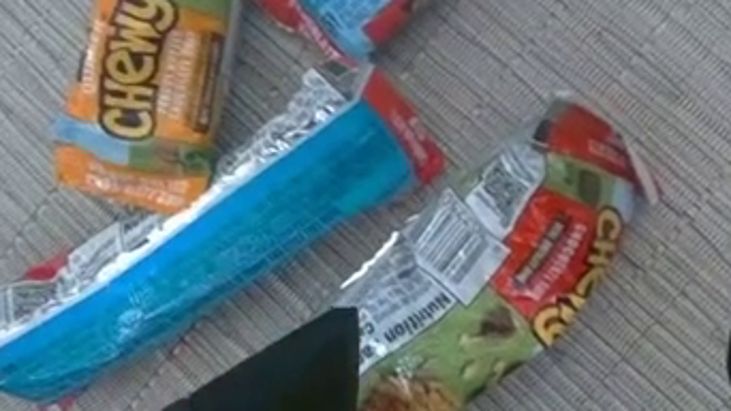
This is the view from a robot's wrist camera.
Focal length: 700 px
The distance from the camera to the spot at pixel (593, 161) is 13.3 cm.
The distance from the camera to the spot at pixel (648, 394) is 14.9 cm.
The distance from the camera to the spot at pixel (407, 379) is 14.4 cm.
